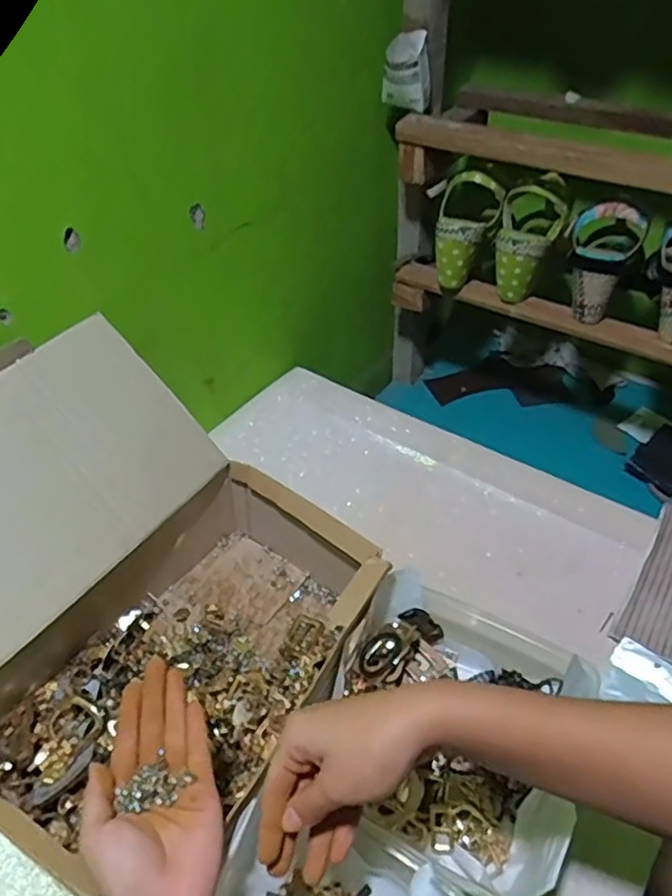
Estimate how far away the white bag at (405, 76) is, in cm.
79.4
